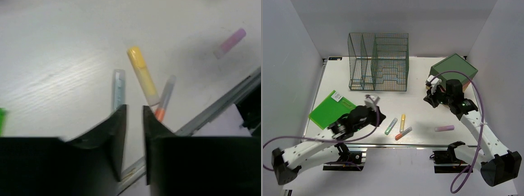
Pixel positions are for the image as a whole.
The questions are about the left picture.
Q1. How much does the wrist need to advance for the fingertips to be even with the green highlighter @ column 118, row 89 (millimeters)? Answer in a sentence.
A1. Measured along the approach axis, the fingertips are short of the green highlighter @ column 118, row 89 by 115mm.

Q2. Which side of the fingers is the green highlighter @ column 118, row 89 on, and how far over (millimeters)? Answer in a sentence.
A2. The off-center distance of the green highlighter @ column 118, row 89 from the gripper centerline is 35mm to the left.

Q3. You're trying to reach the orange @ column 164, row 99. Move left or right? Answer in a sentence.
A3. To reach the orange @ column 164, row 99, the hand has to go right.

